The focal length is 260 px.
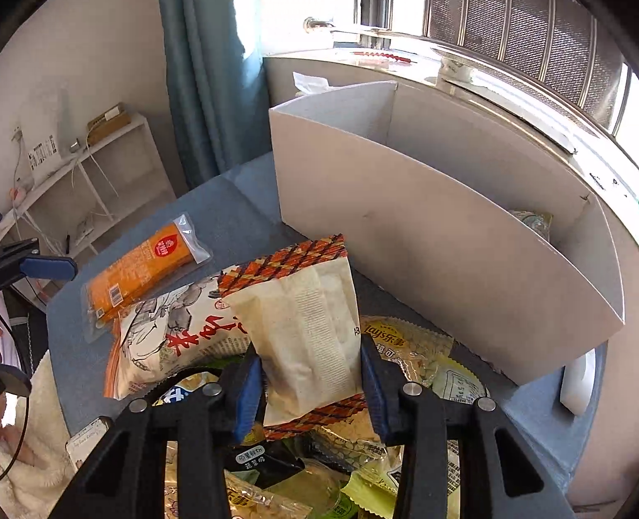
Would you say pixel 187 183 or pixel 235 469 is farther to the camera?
pixel 187 183

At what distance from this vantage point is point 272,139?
18.2 cm

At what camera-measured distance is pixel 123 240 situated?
0.25 meters

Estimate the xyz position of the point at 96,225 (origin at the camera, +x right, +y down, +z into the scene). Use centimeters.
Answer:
(-81.6, -14.4, 67.1)

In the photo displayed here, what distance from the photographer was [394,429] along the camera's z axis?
58 mm

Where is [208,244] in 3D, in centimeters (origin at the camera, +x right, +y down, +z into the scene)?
(-11.0, -1.6, 23.8)

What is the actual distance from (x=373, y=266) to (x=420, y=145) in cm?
20.5

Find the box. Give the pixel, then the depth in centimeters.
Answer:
(439, 246), 14.1 centimeters

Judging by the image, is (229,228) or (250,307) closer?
(250,307)

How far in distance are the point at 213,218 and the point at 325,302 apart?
0.21m

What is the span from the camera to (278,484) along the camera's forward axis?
0.289ft

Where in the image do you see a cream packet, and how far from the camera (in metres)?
(307, 342), 0.094 metres

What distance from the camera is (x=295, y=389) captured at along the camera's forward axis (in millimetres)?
88

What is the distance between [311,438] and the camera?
0.12 m

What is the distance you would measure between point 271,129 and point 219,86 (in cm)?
44.1

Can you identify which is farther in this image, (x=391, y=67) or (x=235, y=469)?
(x=391, y=67)

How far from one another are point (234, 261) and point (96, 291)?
15.7cm

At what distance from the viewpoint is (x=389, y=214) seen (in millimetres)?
154

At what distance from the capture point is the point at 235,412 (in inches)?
2.53
